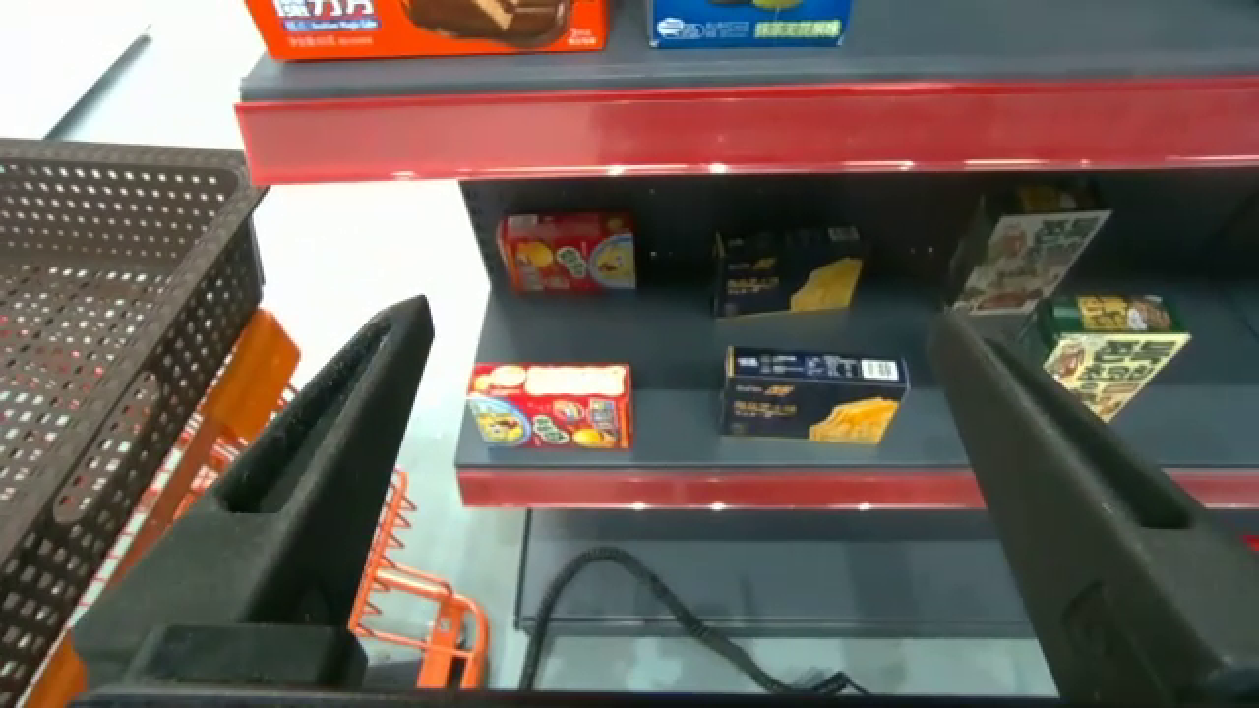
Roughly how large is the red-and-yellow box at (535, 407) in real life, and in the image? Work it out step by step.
Actual span ≈ 15.1 cm
Edge pixels: (469, 407), (630, 407)
Apparent span = 630 - 469 = 161 px
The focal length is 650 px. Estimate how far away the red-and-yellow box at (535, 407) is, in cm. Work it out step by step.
Distance from the camera = focal length × actual span / apparent span = 650 × 15.1 / 161 = 61.0 cm
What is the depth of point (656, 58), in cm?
30.7
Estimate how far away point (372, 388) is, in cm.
10.1
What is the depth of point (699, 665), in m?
0.922
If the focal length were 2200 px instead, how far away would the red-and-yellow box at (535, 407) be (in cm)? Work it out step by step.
Distance from the camera = focal length × actual span / apparent span = 2200 × 15.1 / 161 = 206.3 cm
